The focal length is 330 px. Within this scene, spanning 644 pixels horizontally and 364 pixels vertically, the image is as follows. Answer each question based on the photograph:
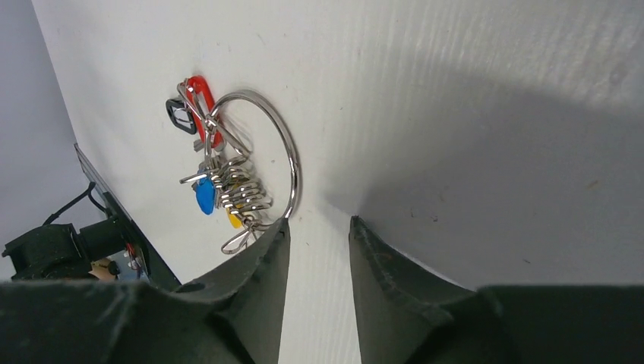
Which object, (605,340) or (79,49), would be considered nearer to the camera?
(605,340)

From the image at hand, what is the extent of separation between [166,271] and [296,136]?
40.6 centimetres

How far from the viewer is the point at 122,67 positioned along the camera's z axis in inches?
12.71

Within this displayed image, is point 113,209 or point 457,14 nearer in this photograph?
point 457,14

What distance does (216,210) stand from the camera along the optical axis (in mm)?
264

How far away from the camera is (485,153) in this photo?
10.1cm

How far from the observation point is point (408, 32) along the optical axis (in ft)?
0.349

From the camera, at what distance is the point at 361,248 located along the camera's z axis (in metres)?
0.127

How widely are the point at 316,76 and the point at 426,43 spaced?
0.171ft

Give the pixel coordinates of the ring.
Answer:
[292, 163]

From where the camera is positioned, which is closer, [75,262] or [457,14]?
[457,14]

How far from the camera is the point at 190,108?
0.741 ft

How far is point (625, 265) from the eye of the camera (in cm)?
8.4

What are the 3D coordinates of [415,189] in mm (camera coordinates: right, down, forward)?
(35, 2, 123)

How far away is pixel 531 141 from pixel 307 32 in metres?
0.095

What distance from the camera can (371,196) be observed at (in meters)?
0.140

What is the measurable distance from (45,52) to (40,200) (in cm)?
34.8

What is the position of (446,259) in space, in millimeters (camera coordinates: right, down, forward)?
(47, 28, 123)
